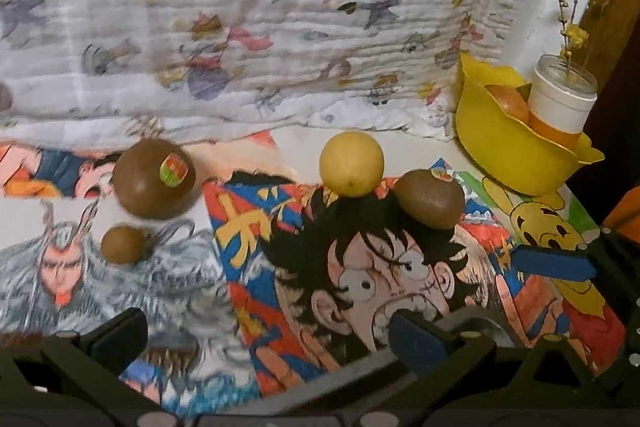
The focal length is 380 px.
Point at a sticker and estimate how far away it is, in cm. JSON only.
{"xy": [175, 170], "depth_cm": 24.7}
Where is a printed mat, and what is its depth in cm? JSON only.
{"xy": [9, 254], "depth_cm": 21.2}
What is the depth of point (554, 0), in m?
0.360
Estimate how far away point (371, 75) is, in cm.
37.7
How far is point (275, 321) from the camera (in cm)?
23.2
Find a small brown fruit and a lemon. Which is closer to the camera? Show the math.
Small brown fruit: at (122, 245), depth: about 22.7 cm
Lemon: at (350, 164), depth: about 29.5 cm
Depths: 22.7 < 29.5
Closer to the camera: small brown fruit
